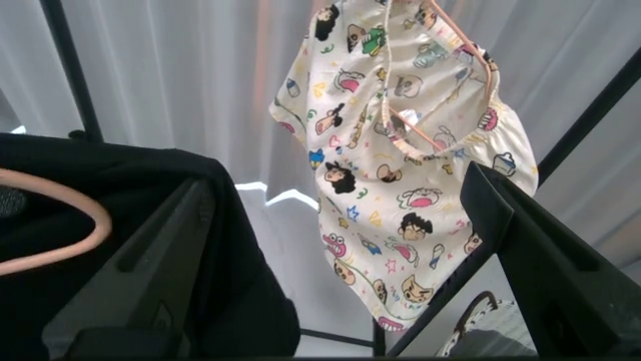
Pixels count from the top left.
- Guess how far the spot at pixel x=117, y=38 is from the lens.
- 102.4 centimetres
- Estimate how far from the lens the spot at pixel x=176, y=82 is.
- 110.0 centimetres
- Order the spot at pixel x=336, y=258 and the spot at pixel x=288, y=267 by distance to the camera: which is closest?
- the spot at pixel x=336, y=258
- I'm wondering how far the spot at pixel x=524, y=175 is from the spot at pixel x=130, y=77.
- 121.8 centimetres
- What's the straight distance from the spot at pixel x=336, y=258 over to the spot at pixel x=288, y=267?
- 67.8 centimetres
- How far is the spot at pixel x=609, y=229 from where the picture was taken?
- 123.0 centimetres
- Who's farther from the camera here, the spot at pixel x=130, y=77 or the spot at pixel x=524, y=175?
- the spot at pixel x=130, y=77
